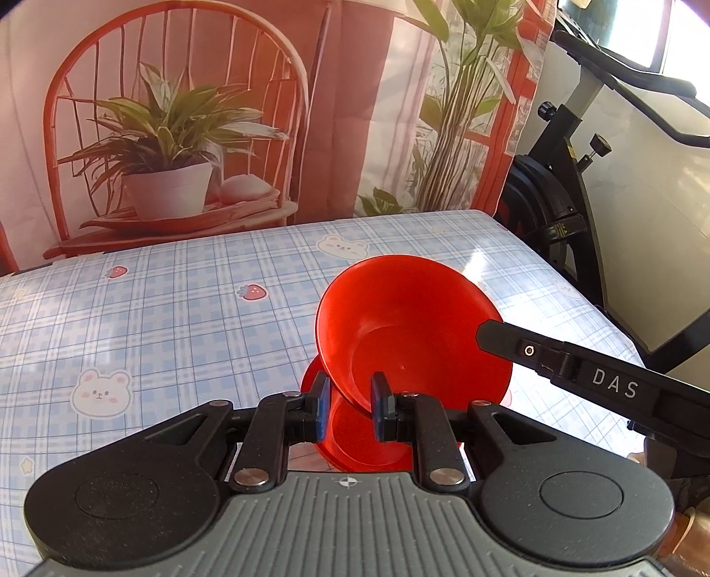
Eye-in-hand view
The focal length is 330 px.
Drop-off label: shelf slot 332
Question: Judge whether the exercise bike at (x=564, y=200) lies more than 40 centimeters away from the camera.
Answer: yep

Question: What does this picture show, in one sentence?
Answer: A black gripper holds a tilted red bowl above another red dish on a table with a blue and white checkered cover.

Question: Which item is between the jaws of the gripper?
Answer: a red bowl

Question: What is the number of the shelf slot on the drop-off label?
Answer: 332

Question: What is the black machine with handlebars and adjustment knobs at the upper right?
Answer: an exercise bike

